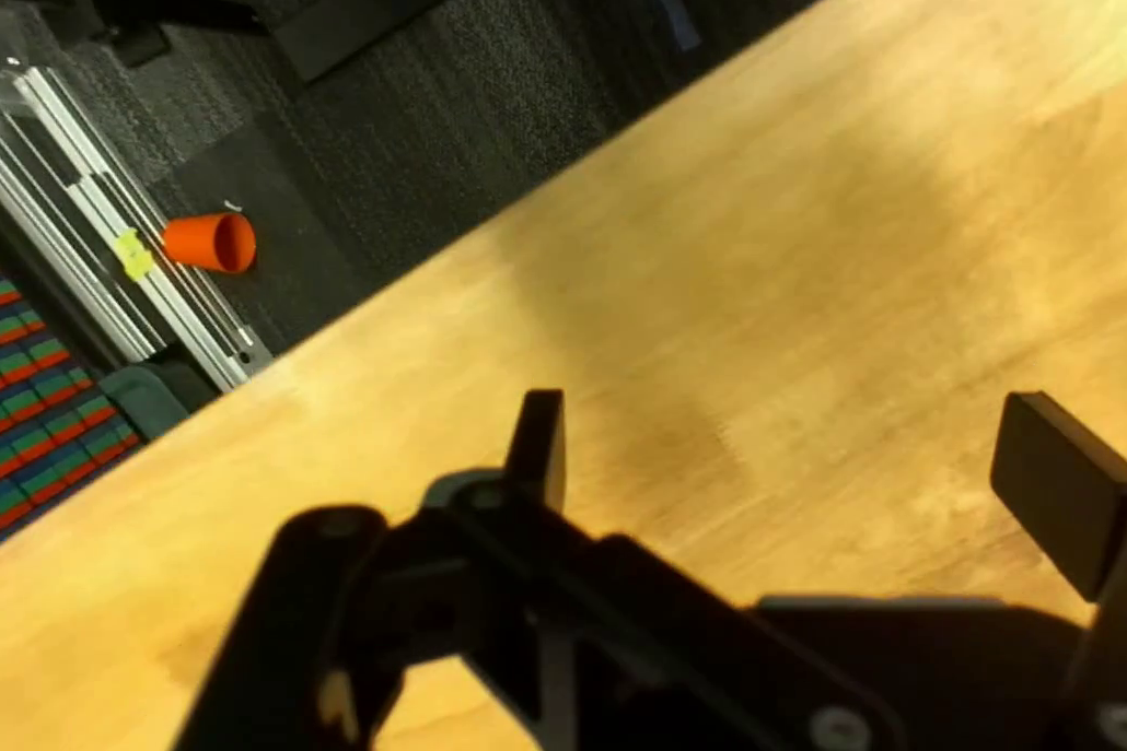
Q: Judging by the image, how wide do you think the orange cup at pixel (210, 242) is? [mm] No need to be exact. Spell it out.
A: seventy-eight millimetres
